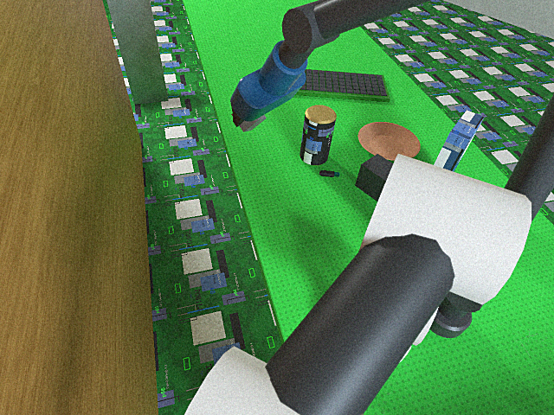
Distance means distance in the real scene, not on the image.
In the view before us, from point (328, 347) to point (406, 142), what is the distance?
2.485 ft

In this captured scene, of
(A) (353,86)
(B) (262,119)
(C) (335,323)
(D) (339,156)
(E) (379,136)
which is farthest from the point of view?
(A) (353,86)

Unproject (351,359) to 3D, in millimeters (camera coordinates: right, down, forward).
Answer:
(51, 103, 252)

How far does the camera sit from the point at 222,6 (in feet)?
4.70

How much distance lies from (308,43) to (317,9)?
3.9 centimetres

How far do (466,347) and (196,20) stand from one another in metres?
1.31

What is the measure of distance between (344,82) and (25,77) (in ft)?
2.61

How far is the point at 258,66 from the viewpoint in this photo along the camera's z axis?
1.14 metres

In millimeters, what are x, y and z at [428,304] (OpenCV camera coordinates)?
(112, 72, 276)

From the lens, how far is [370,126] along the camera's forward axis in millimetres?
930

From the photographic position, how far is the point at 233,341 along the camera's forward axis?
4.217ft

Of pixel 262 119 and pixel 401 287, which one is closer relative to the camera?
pixel 401 287

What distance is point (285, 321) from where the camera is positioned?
59.4 cm

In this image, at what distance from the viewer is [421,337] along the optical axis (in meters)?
0.45

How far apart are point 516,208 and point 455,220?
4.7 cm

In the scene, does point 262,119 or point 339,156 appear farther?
point 339,156

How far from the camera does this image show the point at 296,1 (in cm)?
151.0

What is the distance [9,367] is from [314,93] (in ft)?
2.94

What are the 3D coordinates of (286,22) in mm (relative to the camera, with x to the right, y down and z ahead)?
(11, -232, 467)

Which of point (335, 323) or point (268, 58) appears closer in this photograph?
point (335, 323)

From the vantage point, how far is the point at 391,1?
0.38m

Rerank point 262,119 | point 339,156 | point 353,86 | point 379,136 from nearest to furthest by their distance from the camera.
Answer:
1. point 262,119
2. point 339,156
3. point 379,136
4. point 353,86

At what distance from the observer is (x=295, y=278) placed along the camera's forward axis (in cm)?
64.7
